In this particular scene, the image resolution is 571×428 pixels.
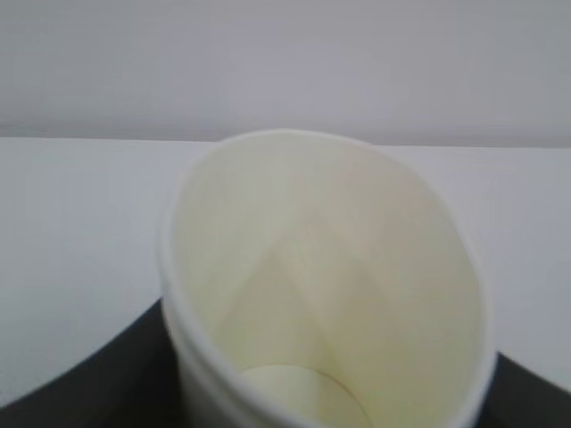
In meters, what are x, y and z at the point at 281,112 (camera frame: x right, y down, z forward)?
(-0.003, -0.067, 0.336)

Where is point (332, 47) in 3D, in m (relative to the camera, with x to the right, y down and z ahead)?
(0.033, -0.107, 0.311)

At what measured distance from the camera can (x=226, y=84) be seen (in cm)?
32.0

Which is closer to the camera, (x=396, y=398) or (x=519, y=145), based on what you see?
(x=396, y=398)

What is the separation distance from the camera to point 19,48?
11.58 inches

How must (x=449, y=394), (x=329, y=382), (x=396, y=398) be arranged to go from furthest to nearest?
(x=329, y=382) → (x=396, y=398) → (x=449, y=394)

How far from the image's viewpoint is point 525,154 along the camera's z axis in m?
0.327

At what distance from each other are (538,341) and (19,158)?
0.936 ft

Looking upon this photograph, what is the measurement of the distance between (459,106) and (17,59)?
321mm

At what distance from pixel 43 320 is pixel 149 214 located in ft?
0.250

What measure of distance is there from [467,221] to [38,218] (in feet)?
0.726

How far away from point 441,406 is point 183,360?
5.4 centimetres

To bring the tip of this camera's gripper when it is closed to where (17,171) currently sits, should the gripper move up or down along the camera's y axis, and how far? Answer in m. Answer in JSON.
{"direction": "up", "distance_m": 0.048}

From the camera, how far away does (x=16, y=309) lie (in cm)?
16.6

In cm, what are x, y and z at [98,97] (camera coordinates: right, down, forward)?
(-13.4, -7.3, 31.8)

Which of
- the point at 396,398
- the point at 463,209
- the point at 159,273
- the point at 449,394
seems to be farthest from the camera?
the point at 463,209

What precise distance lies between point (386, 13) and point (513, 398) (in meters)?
0.283

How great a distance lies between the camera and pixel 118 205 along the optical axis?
231 mm

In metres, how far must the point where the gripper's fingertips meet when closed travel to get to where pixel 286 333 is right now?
0.025

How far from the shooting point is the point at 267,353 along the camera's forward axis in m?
0.146

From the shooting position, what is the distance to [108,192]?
242 mm

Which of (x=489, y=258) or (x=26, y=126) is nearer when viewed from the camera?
(x=489, y=258)

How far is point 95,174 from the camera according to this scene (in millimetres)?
257

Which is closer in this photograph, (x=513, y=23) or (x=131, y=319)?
(x=131, y=319)

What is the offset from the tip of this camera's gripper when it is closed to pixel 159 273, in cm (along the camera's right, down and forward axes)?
(-5.6, 0.0, 6.8)

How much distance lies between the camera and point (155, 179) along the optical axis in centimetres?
25.7

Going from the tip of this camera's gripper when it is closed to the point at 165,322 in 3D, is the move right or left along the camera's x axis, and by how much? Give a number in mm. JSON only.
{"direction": "left", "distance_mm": 28}
